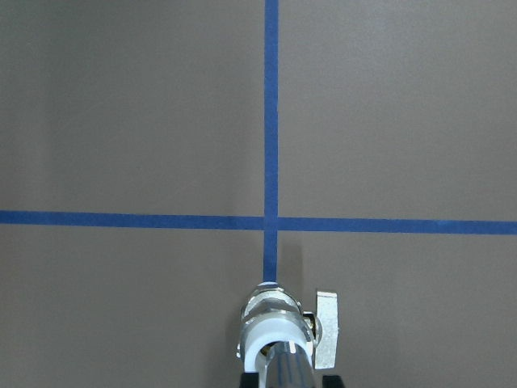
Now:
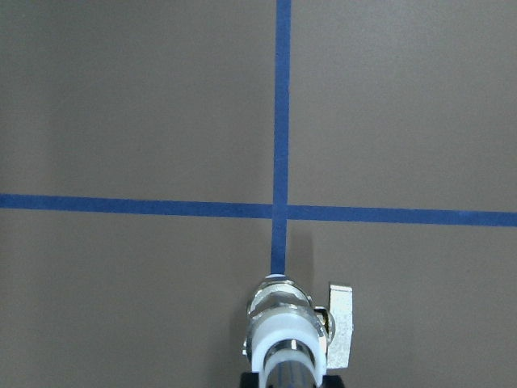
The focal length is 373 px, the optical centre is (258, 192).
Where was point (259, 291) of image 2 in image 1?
[252, 298]
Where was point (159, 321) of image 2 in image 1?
[159, 327]
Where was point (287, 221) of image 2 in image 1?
[278, 232]
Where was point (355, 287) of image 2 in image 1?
[342, 293]
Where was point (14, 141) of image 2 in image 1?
[21, 160]
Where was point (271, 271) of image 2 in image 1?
[263, 279]
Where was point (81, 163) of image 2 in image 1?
[84, 181]
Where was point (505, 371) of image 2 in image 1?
[483, 369]
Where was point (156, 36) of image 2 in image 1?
[153, 61]
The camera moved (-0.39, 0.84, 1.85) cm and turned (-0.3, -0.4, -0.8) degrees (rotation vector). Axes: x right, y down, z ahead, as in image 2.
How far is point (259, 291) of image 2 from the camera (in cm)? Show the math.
Same point in image 1: (252, 298)
Lens distortion: small
Without the rotation = (252, 298) rotated by (0.3, 0.4, 0.8) degrees = (253, 296)
Parallax in x = 253 - 259 = -6 px, too small to triangulate
Depth by eye: about 23.2 cm
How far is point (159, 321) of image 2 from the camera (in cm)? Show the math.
Same point in image 1: (159, 327)
Lens distortion: small
Without the rotation = (159, 327) rotated by (0.3, 0.4, 0.8) degrees = (160, 323)
Parallax in y = 323 - 321 = 2 px, too small to triangulate
Depth by eye: about 26.0 cm
